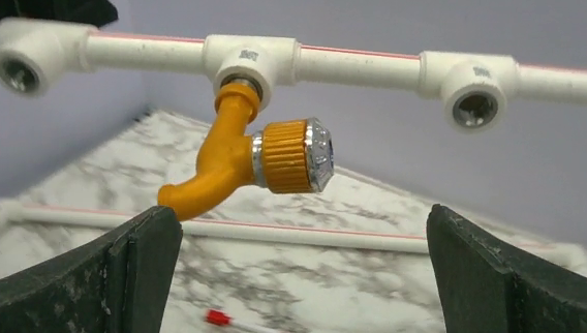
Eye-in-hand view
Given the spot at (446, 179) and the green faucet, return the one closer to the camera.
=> Not in frame
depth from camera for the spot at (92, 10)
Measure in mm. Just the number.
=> 383
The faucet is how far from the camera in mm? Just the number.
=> 226
